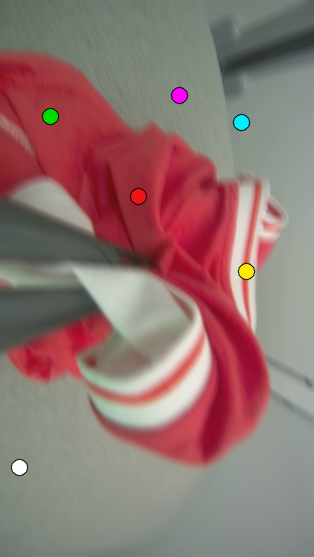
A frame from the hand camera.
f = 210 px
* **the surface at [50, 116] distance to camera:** 11cm
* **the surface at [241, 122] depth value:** 46cm
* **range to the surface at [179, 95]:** 18cm
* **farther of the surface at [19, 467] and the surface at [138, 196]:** the surface at [19, 467]
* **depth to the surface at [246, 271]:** 11cm
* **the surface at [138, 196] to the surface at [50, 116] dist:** 7cm
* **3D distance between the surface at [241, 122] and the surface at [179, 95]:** 37cm
